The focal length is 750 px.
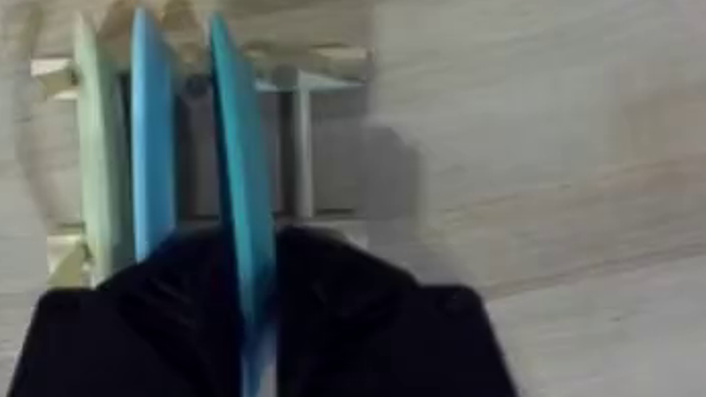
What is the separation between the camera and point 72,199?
0.954 ft

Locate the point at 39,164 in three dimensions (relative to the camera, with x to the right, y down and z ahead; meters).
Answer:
(-0.125, -0.013, 0.285)

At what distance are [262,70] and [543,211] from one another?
135mm

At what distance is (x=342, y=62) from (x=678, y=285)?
18.1 cm

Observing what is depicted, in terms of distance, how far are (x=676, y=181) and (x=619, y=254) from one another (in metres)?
0.039

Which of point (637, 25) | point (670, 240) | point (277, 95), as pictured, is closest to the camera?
point (277, 95)

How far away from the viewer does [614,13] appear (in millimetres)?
322

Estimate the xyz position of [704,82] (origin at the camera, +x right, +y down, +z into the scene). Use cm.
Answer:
(14.6, -4.9, 33.6)

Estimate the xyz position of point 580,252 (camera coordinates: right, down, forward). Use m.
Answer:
(0.096, 0.023, 0.340)

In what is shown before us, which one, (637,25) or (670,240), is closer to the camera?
(637,25)

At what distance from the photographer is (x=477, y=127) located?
1.048ft

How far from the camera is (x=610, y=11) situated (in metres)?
0.321

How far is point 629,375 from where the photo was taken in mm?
357

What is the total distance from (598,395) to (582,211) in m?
0.087

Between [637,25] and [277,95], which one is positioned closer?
[277,95]

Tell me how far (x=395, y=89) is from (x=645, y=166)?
0.375 feet

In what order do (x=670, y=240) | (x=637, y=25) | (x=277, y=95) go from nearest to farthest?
(x=277, y=95), (x=637, y=25), (x=670, y=240)

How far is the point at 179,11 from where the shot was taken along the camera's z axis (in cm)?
28.5

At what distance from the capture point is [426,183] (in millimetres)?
320

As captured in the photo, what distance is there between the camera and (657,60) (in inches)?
12.97

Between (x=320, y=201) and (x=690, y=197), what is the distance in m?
0.161

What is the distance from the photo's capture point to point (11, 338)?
0.297m

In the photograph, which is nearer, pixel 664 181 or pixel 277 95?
pixel 277 95
